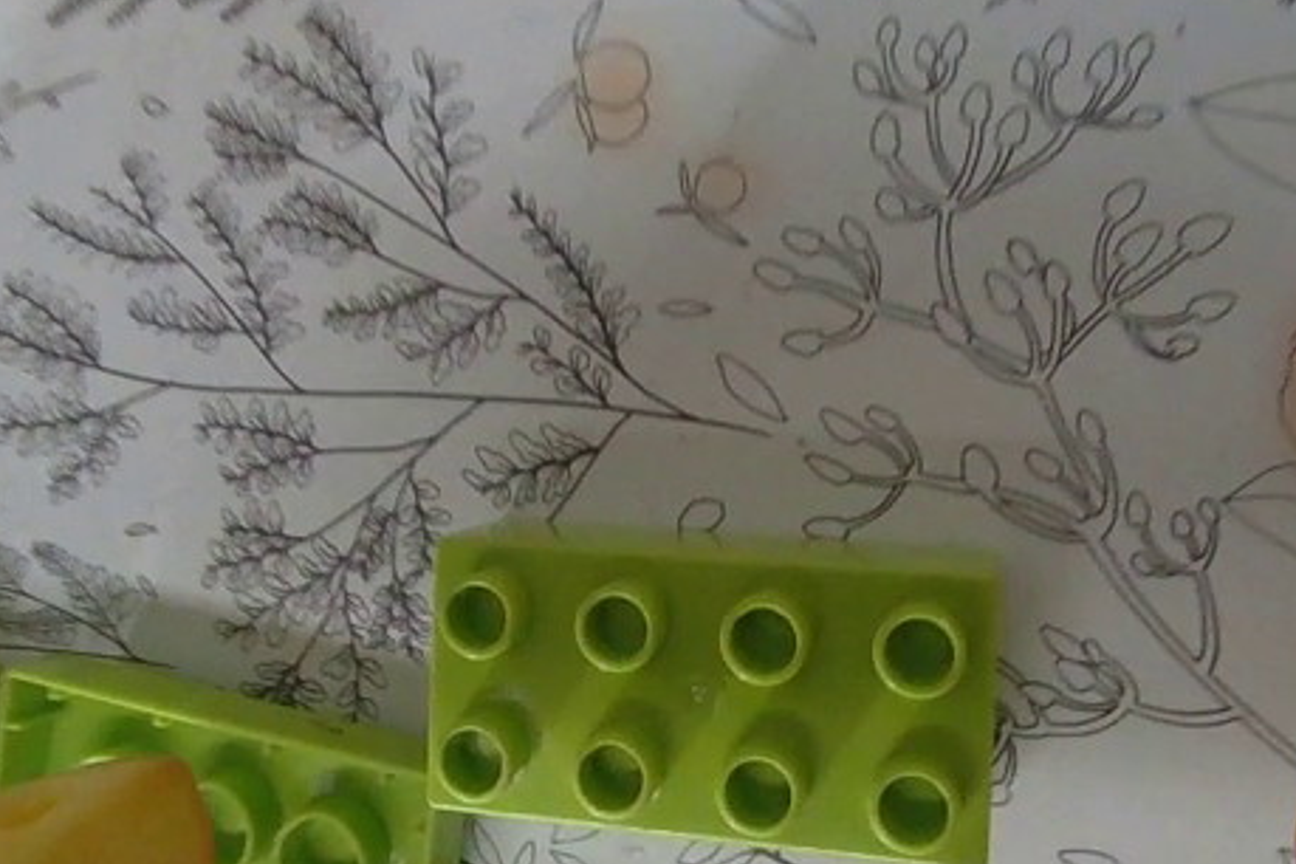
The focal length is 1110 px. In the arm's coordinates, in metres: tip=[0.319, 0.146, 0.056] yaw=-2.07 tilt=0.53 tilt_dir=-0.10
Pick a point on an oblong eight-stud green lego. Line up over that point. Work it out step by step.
Oblong eight-stud green lego: at (712, 696)
Where the gripper would land: (802, 738)
Offset right in the picture ≈ -0.010 m
Offset up in the picture ≈ 0.005 m
Picture right, in the arm's axes = (cos(yaw), sin(yaw)) = (cos(-2.07), sin(-2.07)) = (-0.479, -0.878)
Picture up, in the arm's axes = (-sin(yaw), cos(yaw)) = (0.878, -0.479)
Move = offset right × picture right + offset up × picture up = -0.010 × (-0.479, -0.878) + 0.005 × (0.878, -0.479) = (0.009, 0.006) m
Target = tip + move = (0.319, 0.146) + (0.009, 0.006) = (0.328, 0.152) m
Length of the move = √(0.009² + 0.006²) = 0.011 m
Lined up to begin with (within 0.02 m)? 0.011 < 0.02, so yes
